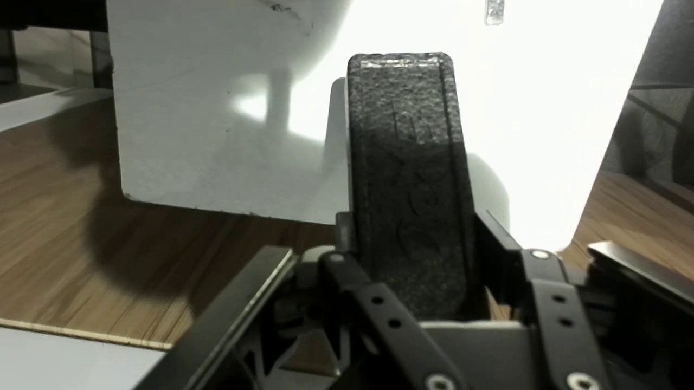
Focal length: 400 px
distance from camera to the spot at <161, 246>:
509 mm
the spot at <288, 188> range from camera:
257 mm
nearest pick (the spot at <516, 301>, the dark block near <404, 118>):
the spot at <516, 301>
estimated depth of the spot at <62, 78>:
1157 mm
